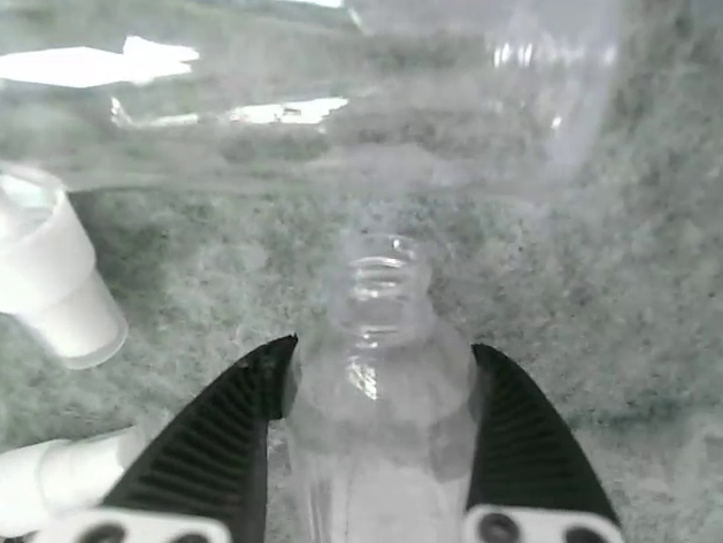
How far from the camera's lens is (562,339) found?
0.426 ft

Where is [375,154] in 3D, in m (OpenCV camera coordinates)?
(0.003, -0.026, 0.114)

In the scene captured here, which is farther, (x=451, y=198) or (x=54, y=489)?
(x=54, y=489)

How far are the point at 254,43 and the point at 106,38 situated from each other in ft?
0.099

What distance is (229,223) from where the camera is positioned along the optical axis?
122 mm

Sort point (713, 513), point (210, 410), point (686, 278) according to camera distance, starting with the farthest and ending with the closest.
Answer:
point (713, 513) > point (686, 278) > point (210, 410)

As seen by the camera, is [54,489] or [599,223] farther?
[54,489]

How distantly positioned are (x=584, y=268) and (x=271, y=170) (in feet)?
0.250

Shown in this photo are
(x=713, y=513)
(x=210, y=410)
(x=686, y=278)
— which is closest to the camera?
(x=210, y=410)

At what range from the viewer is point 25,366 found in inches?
5.54

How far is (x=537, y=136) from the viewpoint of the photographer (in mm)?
111

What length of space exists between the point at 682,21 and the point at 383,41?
5.9 centimetres

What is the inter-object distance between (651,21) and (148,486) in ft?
0.410

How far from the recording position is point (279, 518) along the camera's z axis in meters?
0.160

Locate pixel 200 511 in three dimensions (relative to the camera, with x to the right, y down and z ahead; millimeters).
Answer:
(-25, 37, 81)

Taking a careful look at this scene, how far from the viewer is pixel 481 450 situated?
0.307 ft

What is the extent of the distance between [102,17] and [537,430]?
0.384 ft

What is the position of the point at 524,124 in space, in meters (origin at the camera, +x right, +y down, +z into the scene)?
(0.035, -0.031, 0.110)

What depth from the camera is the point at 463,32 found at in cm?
10.4

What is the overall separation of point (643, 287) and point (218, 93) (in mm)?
106

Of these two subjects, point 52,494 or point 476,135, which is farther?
point 52,494

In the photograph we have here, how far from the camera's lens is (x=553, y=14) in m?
0.102

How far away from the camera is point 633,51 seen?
0.342ft
